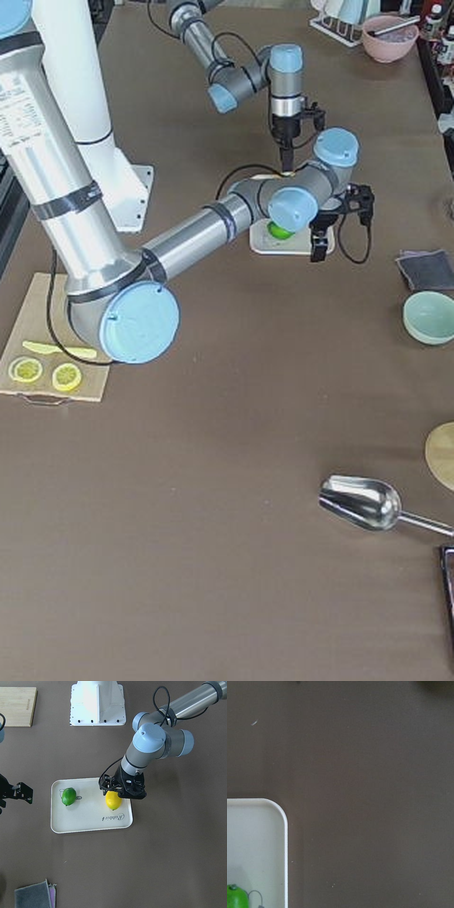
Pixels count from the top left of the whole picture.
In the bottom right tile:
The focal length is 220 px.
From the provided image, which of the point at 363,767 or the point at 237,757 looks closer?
the point at 363,767

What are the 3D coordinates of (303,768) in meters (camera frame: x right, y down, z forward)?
(-0.047, -0.034, 0.277)

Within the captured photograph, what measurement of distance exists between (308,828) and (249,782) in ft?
0.336

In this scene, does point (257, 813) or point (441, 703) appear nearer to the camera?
point (441, 703)

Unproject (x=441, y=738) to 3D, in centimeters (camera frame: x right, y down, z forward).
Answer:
(11.4, -6.4, 25.5)

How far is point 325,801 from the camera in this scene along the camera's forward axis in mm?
273

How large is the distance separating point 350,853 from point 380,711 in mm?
176

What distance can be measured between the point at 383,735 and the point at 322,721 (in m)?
0.078

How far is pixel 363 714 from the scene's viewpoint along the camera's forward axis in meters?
0.267

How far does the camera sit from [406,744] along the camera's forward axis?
260 mm

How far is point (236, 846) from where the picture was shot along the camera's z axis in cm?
28.9

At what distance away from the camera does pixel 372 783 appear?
0.266m

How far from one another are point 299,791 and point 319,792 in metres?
0.027

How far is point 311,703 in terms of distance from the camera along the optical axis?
276mm

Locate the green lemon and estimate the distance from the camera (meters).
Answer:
(227, 899), 0.263 meters

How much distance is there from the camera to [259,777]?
285 mm

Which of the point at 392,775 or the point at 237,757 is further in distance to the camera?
the point at 237,757

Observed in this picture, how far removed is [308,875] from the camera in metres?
0.276
